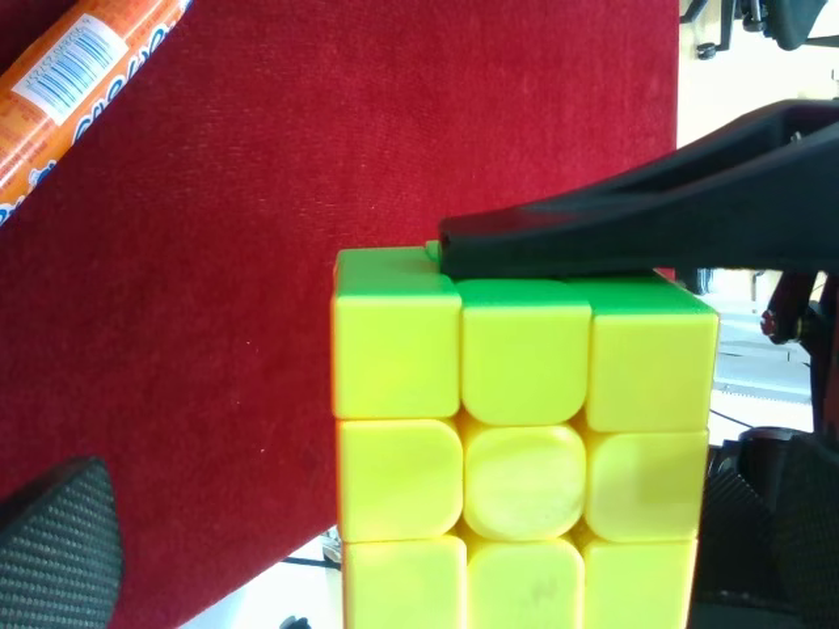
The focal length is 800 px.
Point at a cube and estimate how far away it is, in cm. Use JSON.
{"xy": [400, 465], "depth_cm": 12.4}
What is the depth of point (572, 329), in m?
0.12
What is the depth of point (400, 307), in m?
0.12
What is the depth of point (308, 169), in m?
0.41
